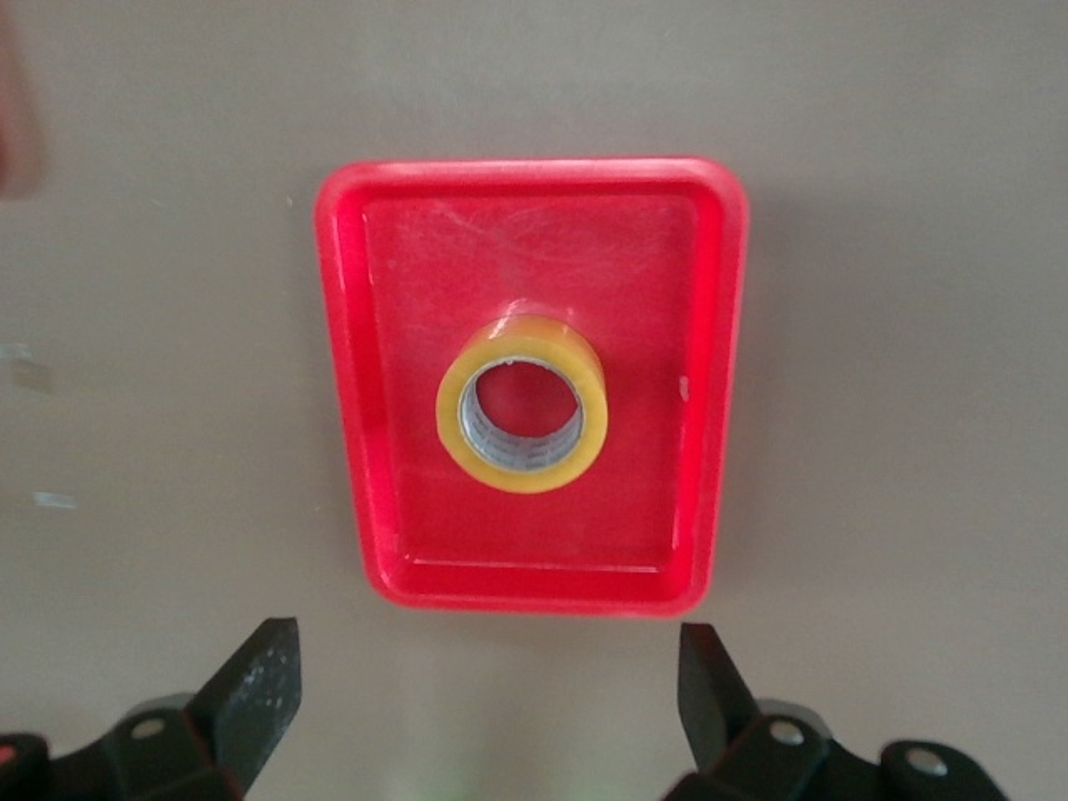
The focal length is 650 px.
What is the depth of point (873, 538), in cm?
49.2
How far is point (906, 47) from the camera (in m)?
0.368
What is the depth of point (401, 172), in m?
0.395
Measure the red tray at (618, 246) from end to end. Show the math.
True span ≈ 32.9 cm
Edges: (531, 161), (531, 609)
Span in the image = 609 − 161 = 448 px
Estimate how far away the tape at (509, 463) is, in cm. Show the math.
True span ≈ 11.0 cm
Edges: (438, 404), (606, 404)
Span in the image = 606 − 438 = 168 px
Distance = focal length × true span / span in the image = 650 × 11.0 / 168 = 42.6 cm
